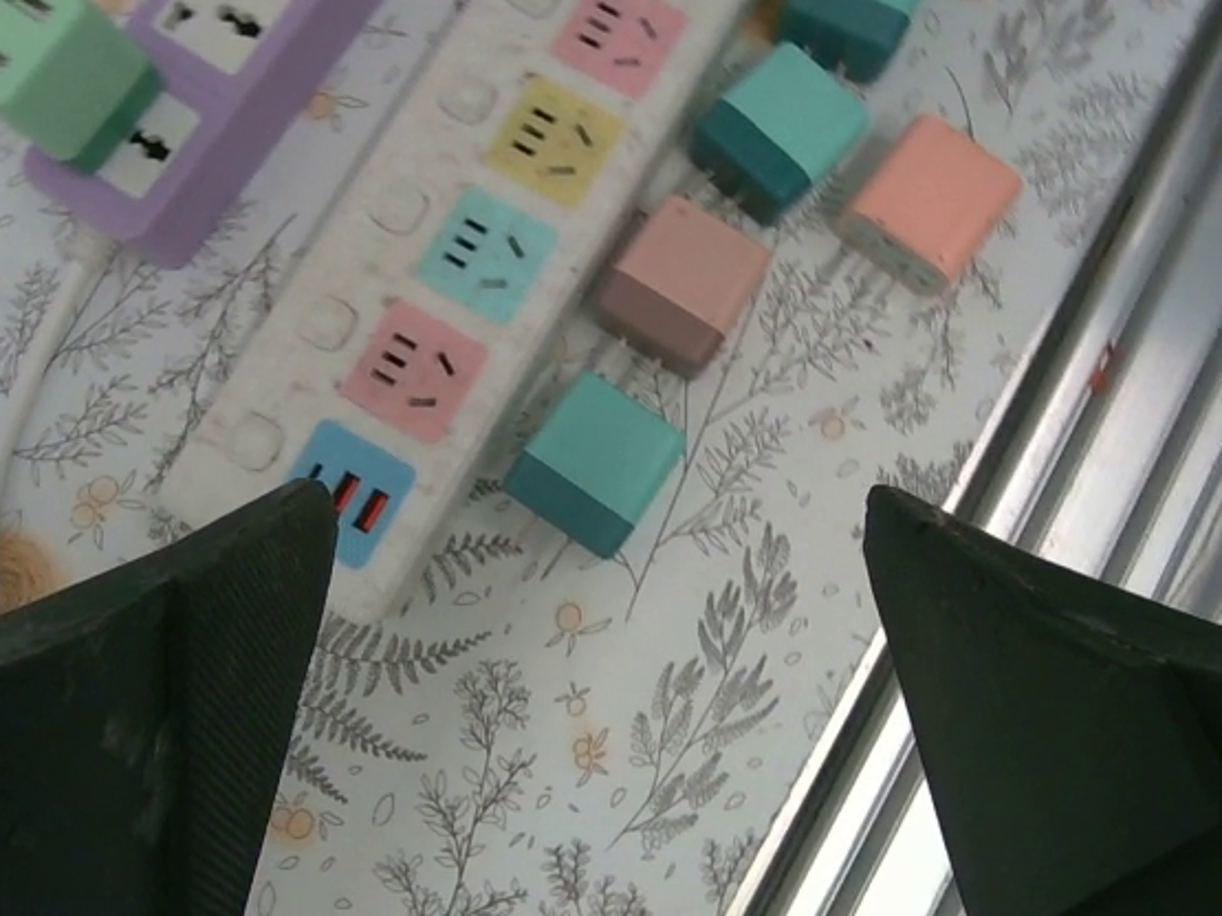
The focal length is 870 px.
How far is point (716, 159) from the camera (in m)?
0.284
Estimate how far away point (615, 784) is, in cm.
27.2
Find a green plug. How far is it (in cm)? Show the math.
Pixel: (36, 53)
Edges: (6, 124), (99, 9)
Apparent span = √((99 − 6)² + (124 − 9)²) = 148 px
True span ≈ 4.0 cm
Distance = focal length × true span ÷ apparent span = 870 × 4.0 ÷ 148 = 23.5 cm
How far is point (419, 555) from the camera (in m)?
0.257
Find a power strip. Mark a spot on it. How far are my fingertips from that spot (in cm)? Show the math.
Where the fingertips would meet: pixel (595, 500), depth ≈ 14.9 cm
Power strip: pixel (399, 346), depth ≈ 26.2 cm
Forward = object depth − fingertip depth = 26.2 − 14.9 = 11.3 cm
Right of the fingertips ≈ -5.8 cm
Down from the fingertips ≈ -3.2 cm
Total distance = √(forward² + right² + down²) = √(11.3² + (-5.8)² + (-3.2)²) = 13.1 cm
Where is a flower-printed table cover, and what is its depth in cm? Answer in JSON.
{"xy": [575, 736], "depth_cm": 27.5}
